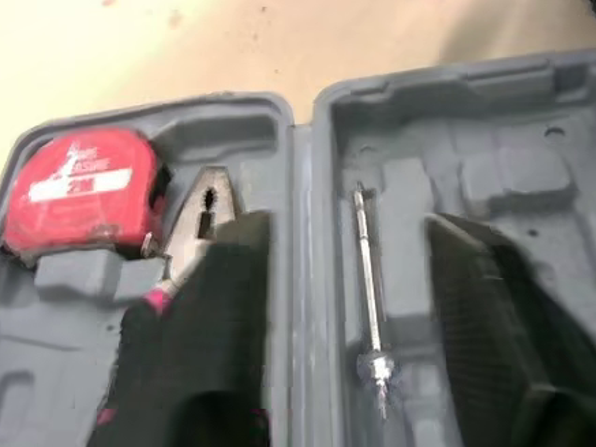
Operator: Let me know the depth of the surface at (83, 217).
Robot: 19 centimetres
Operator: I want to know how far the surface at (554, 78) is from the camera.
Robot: 19 centimetres
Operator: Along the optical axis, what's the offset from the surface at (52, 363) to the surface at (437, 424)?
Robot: -5 centimetres
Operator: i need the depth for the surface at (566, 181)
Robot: 16 centimetres
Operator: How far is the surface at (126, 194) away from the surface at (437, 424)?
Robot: 13 centimetres
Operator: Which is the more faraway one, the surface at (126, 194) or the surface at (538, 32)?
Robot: The surface at (538, 32)
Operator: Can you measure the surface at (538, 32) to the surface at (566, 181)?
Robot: 11 centimetres
